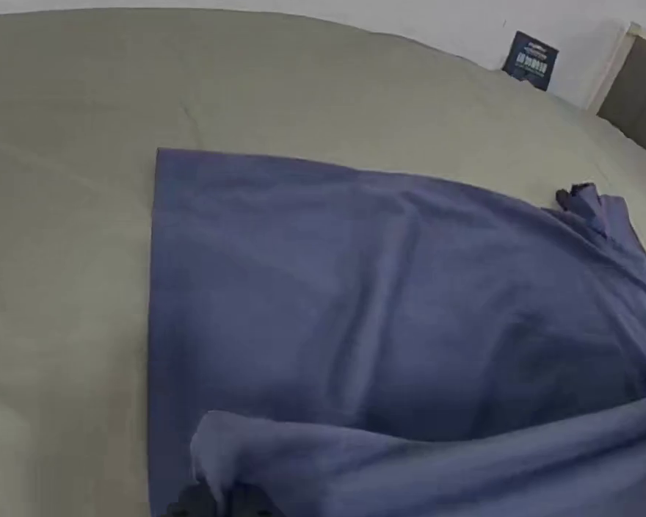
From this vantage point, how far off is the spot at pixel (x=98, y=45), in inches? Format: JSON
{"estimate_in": 19.9}
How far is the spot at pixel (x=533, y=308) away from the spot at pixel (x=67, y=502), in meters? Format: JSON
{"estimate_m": 0.354}
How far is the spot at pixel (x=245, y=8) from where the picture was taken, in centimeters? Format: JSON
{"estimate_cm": 83.5}
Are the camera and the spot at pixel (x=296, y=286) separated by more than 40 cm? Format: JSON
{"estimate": false}
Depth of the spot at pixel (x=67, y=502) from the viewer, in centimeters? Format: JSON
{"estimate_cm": 14.3}
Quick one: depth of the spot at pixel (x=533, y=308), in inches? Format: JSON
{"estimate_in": 12.9}
